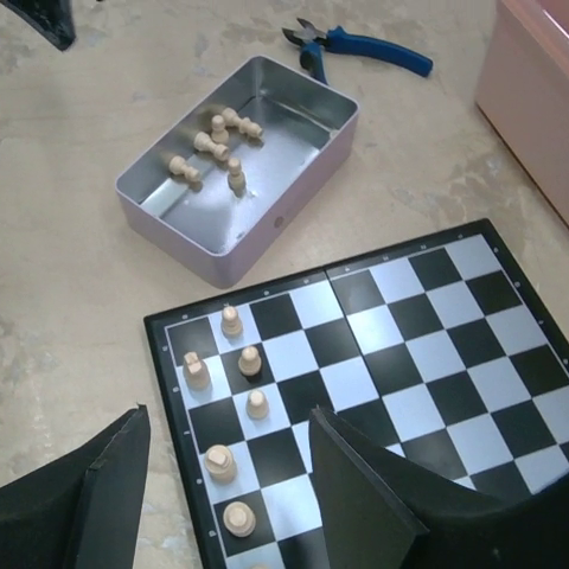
How far must I translate sideways so my jaws align with the pawn at (205, 145), in cm?
2.2 cm to the left.
how much further does the gripper need to advance to be level with the pawn at (205, 145)
(Unit: cm)
About 34.6 cm.
